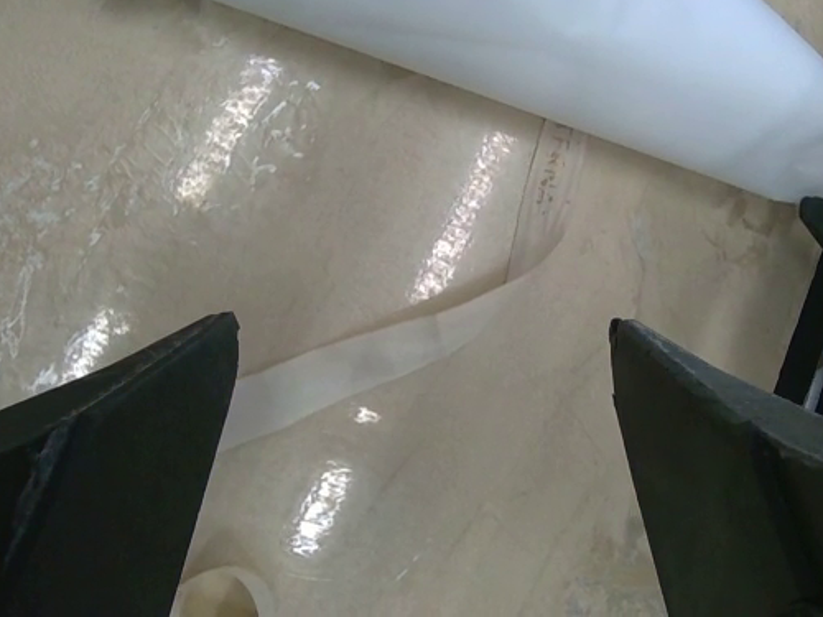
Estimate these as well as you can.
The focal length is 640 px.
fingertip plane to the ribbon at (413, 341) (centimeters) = 7.1
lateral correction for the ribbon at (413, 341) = left
